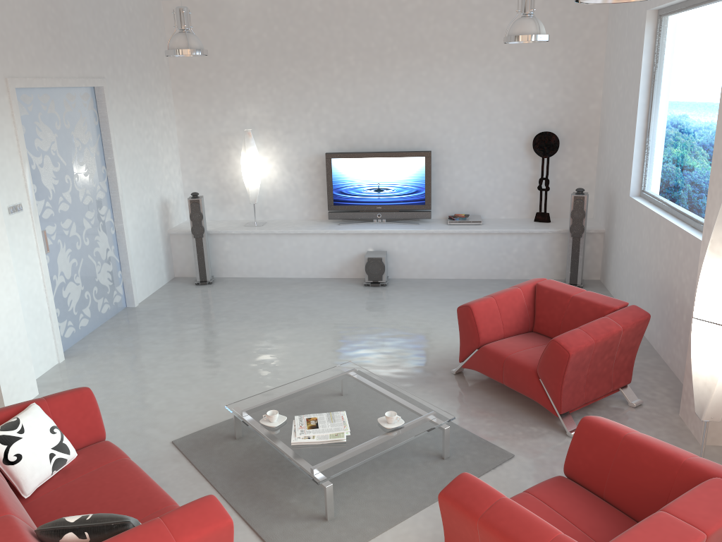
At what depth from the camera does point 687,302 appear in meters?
4.99

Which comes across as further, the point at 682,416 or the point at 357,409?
the point at 682,416

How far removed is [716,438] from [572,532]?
192 cm

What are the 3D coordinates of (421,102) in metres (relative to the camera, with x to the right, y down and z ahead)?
(0.77, -2.14, 7.95)

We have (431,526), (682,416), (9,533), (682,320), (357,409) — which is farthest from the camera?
(682,320)

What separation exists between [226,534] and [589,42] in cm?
702

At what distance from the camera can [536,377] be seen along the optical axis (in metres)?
4.53

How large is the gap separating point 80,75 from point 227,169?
2581 mm

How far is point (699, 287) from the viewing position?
3.57 meters

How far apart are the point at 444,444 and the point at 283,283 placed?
428cm

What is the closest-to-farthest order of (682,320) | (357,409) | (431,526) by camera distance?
1. (431,526)
2. (357,409)
3. (682,320)

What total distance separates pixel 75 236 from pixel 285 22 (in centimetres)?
373

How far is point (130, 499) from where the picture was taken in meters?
3.23

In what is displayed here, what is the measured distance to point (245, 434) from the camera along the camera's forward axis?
4.52 metres

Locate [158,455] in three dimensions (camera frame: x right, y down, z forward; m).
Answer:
(-1.40, 1.27, 4.32)

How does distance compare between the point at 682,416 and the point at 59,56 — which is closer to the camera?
the point at 682,416

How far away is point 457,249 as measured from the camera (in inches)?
308

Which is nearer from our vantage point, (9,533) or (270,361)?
(9,533)

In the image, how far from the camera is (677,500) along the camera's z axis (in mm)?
2588

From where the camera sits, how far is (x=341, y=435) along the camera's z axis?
3901 mm

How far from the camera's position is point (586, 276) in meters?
7.74

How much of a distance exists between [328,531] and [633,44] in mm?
5622

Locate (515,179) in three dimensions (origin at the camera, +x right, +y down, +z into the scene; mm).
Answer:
(1993, -1181, 8089)
